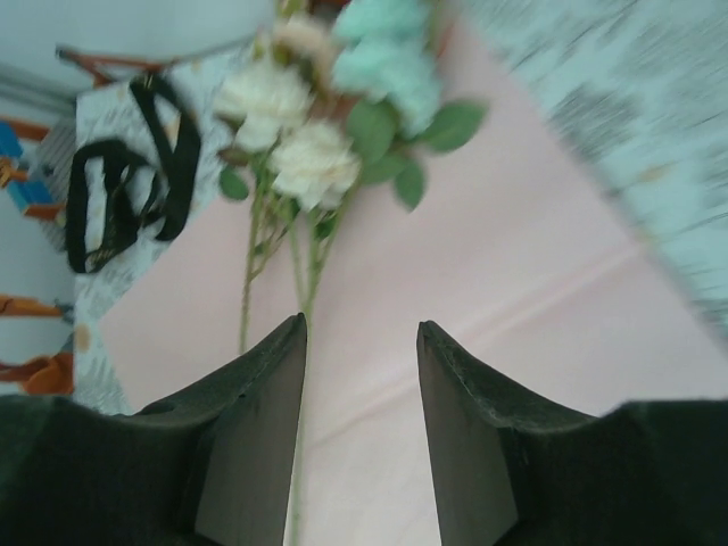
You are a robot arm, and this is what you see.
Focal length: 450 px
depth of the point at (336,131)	13.0 inches.
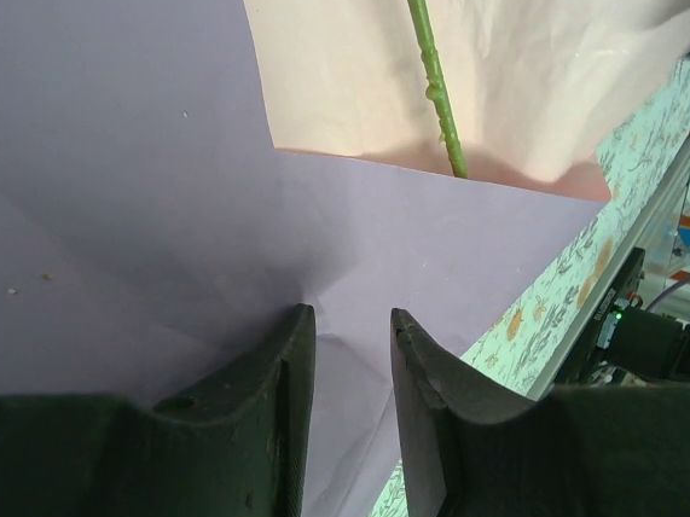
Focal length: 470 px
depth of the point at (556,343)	15.4 inches.
